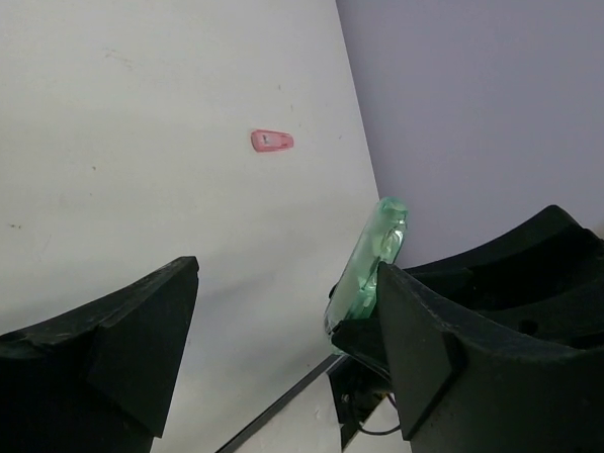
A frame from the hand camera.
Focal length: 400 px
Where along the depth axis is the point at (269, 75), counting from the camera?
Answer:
56.5 cm or so.
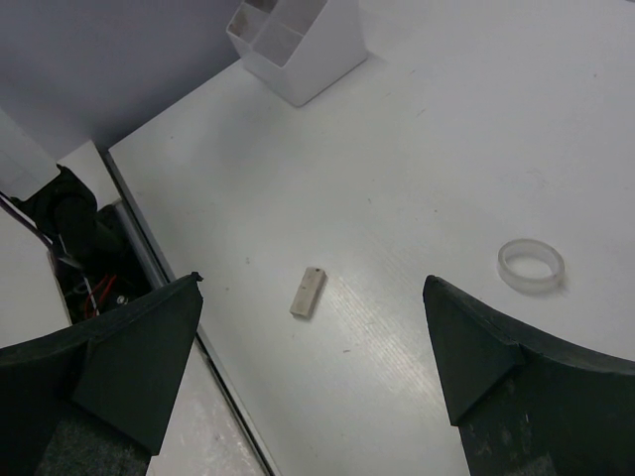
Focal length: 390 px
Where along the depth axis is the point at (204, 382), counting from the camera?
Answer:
38.8 cm or so.
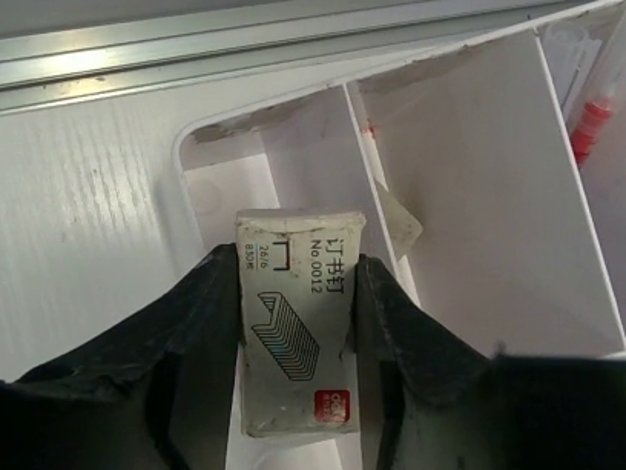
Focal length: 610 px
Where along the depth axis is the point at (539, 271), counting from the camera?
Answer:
18.4 cm or so.
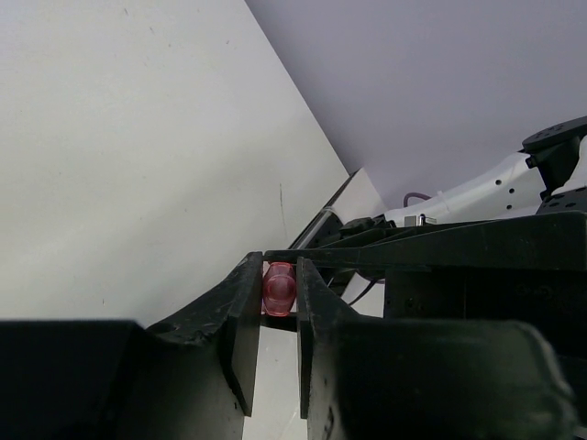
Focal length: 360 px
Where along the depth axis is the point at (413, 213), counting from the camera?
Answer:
49.4 cm or so.
